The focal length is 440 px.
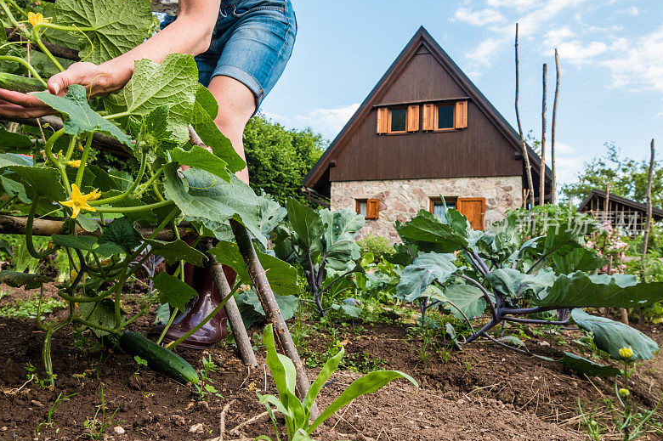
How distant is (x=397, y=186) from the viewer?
13.8 m

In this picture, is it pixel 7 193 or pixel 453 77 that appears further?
pixel 453 77

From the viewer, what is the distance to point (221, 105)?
1.57 metres

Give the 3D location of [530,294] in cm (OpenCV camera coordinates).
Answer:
(87, 32, 192)

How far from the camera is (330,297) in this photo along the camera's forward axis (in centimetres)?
261

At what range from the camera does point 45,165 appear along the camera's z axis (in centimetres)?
94

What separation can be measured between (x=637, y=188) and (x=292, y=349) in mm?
49639

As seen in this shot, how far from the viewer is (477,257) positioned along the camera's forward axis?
208 cm

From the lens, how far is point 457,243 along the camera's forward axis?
2019 millimetres

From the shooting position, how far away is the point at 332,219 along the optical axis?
2.35 meters

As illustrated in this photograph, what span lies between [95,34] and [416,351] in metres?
1.63

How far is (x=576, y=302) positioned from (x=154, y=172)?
5.18 ft

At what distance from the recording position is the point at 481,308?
182 centimetres

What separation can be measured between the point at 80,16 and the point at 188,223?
0.57 m

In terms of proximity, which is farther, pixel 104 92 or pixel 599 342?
pixel 599 342

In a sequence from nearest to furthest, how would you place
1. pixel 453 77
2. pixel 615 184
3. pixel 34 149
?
pixel 34 149, pixel 453 77, pixel 615 184

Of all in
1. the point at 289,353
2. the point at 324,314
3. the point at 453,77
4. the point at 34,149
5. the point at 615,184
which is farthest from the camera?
the point at 615,184

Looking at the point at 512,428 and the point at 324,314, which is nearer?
the point at 512,428

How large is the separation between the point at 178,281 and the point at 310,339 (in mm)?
1013

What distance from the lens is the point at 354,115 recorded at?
1427 cm

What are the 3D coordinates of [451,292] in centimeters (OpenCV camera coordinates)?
(52, 31, 188)

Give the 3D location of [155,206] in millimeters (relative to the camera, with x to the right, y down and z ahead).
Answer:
(-310, -25, 772)

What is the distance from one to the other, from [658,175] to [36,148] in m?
47.2
